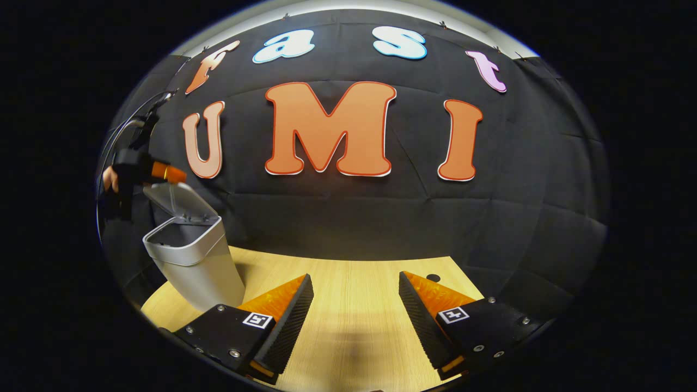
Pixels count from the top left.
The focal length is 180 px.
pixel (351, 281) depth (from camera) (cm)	59.6
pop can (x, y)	Not in view.
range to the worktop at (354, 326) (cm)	37.5
